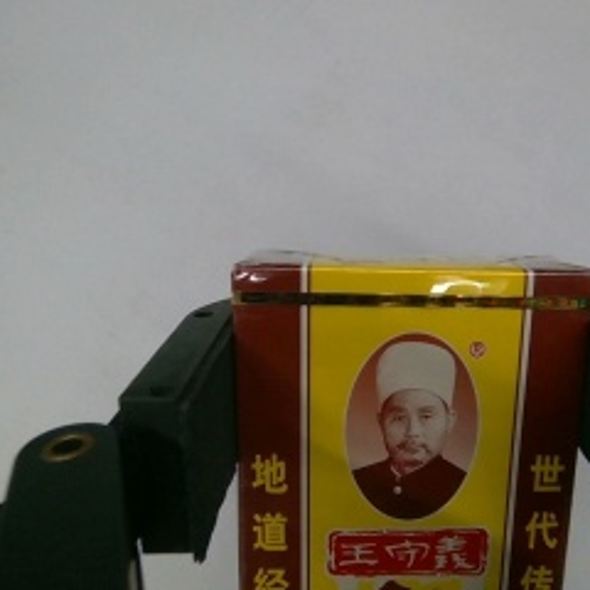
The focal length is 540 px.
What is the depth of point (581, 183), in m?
0.219
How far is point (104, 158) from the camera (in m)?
0.229
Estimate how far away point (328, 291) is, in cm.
8.3
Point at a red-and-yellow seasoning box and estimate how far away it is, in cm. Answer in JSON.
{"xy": [414, 357], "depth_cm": 8.5}
